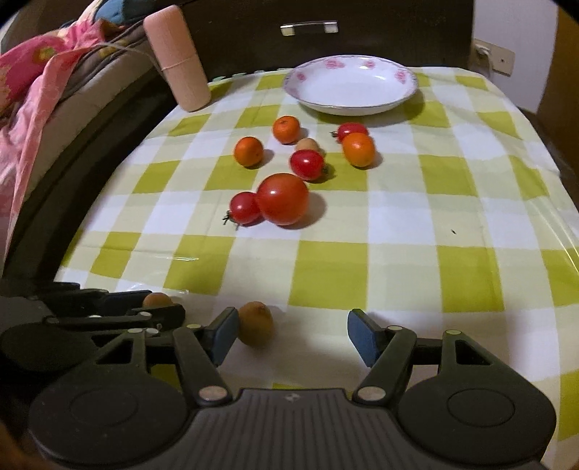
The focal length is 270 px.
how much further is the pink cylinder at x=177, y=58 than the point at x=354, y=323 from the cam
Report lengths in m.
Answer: about 0.169 m
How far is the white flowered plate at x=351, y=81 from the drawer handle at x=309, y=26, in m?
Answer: about 0.127 m
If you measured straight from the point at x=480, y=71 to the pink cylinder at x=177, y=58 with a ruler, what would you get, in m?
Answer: about 0.862 m
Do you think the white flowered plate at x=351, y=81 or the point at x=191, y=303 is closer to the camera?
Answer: the point at x=191, y=303
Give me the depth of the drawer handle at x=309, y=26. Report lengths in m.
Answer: about 0.325 m
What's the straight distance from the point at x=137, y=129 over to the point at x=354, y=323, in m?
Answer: about 0.468 m
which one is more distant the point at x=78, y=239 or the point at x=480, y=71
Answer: the point at x=480, y=71
